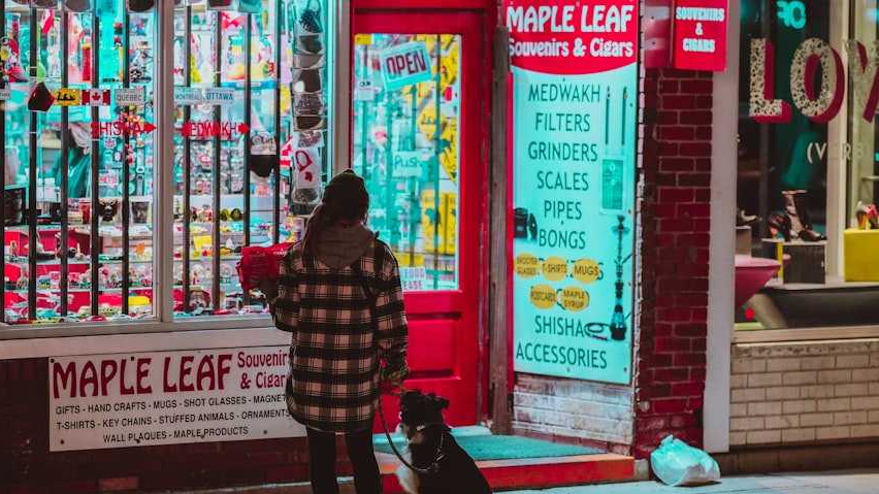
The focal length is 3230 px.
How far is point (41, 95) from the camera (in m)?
17.656
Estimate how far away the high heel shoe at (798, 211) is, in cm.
2175.0
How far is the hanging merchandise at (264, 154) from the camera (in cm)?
1904.7
